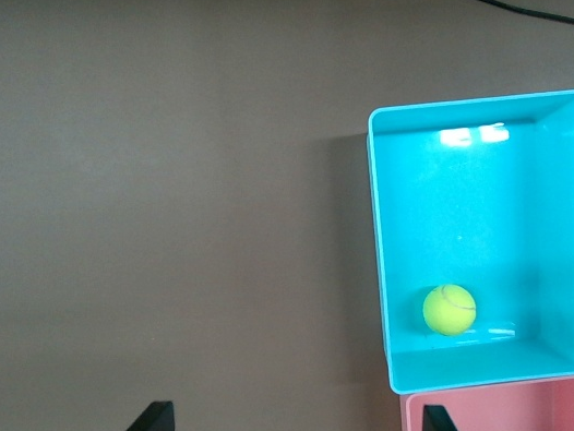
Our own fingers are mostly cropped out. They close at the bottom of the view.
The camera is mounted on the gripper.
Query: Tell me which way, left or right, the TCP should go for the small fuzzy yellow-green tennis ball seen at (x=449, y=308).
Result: right
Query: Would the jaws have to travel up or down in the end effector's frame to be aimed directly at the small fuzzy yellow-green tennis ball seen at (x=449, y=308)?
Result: down
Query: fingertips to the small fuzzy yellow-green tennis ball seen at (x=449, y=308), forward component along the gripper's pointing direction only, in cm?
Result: 36.5cm
